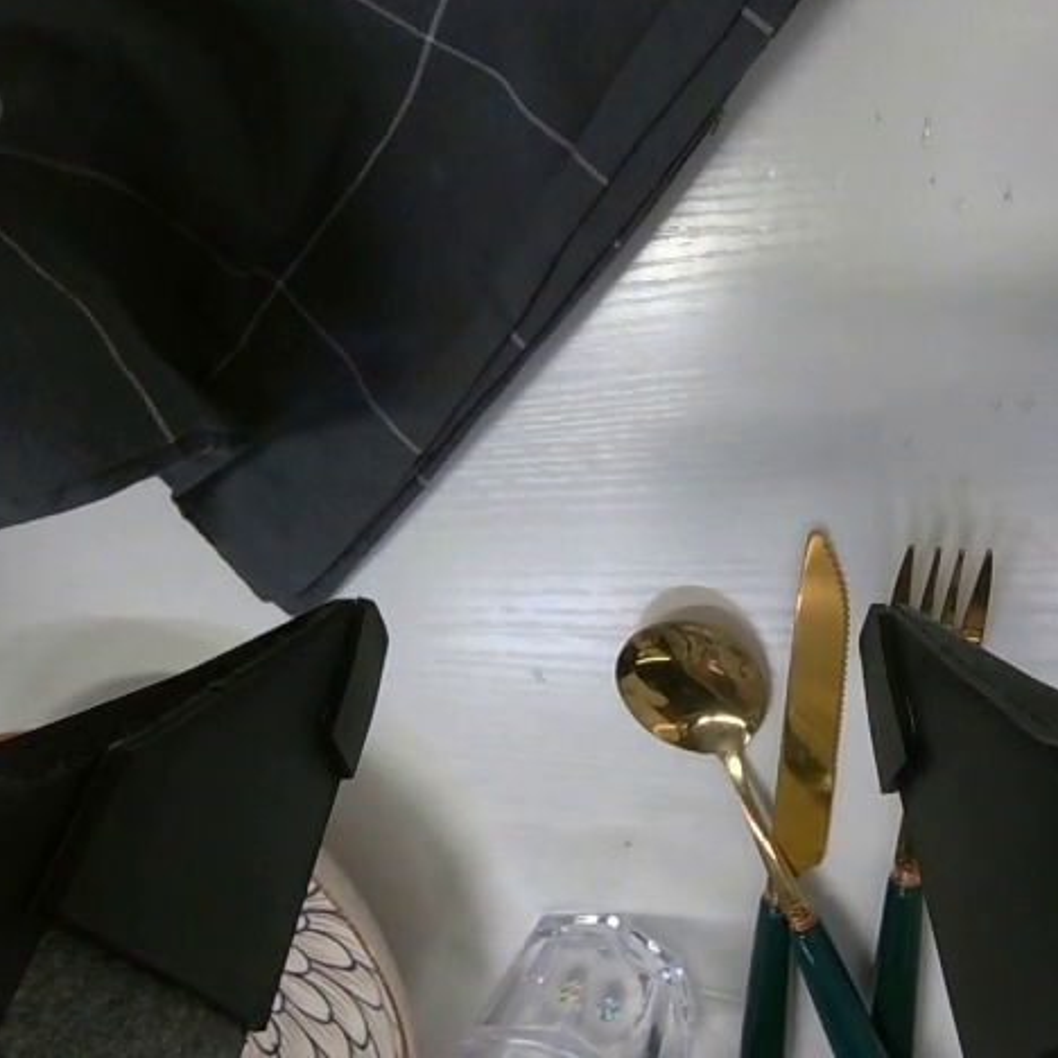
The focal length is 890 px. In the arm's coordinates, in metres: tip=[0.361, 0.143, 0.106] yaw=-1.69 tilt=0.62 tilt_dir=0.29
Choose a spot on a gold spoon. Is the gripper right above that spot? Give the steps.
Gold spoon: pixel (690, 683)
Spot straight below the gripper: (727, 482)
Gap right in the image ≈ -0.007 m
Gap up in the image ≈ -0.057 m
Image right, in the arm's axes = (cos(yaw), sin(yaw)) = (cos(-1.69), sin(-1.69)) = (-0.119, -0.993)
Image up, in the arm's axes = (-sin(yaw), cos(yaw)) = (0.993, -0.119)
Move = gap right × image right + gap up × image up = -0.007 × (-0.119, -0.993) + (-0.057) × (0.993, -0.119) = (-0.056, 0.014) m
Goal = tip + move = (0.361, 0.143) + (-0.056, 0.014) = (0.305, 0.157) m
Distance to move = √((-0.056)² + 0.014²) = 0.058 m
Lined up (within 0.02 m)? 0.058 ≥ 0.02, so no
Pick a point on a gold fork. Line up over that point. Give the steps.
Gold fork: pixel (900, 923)
Spot straight below the gripper: (727, 482)
Gap right in the image ≈ 0.056 m
Gap up in the image ≈ -0.127 m
Image right, in the arm's axes = (cos(yaw), sin(yaw)) = (cos(-1.69), sin(-1.69)) = (-0.119, -0.993)
Image up, in the arm's axes = (-sin(yaw), cos(yaw)) = (0.993, -0.119)
Move = gap right × image right + gap up × image up = 0.056 × (-0.119, -0.993) + (-0.127) × (0.993, -0.119) = (-0.133, -0.040) m
Goal = tip + move = (0.361, 0.143) + (-0.133, -0.040) = (0.228, 0.103) m
Distance to move = √((-0.133)² + (-0.040)²) = 0.139 m
Already lined up (within 0.02 m)? 0.139 ≥ 0.02, so no
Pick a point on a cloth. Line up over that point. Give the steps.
Cloth: pixel (249, 227)
Spot straight below the gripper: (727, 482)
Gap right in the image ≈ -0.122 m
Gap up in the image ≈ 0.064 m
Image right, in the arm's axes = (cos(yaw), sin(yaw)) = (cos(-1.69), sin(-1.69)) = (-0.119, -0.993)
Image up, in the arm's axes = (-sin(yaw), cos(yaw)) = (0.993, -0.119)
Move = gap right × image right + gap up × image up = -0.122 × (-0.119, -0.993) + 0.064 × (0.993, -0.119) = (0.078, 0.114) m
Goal = tip + move = (0.361, 0.143) + (0.078, 0.114) = (0.439, 0.257) m
Distance to move = √(0.078² + 0.114²) = 0.138 m
Already lined up (within 0.02 m)? 0.138 ≥ 0.02, so no
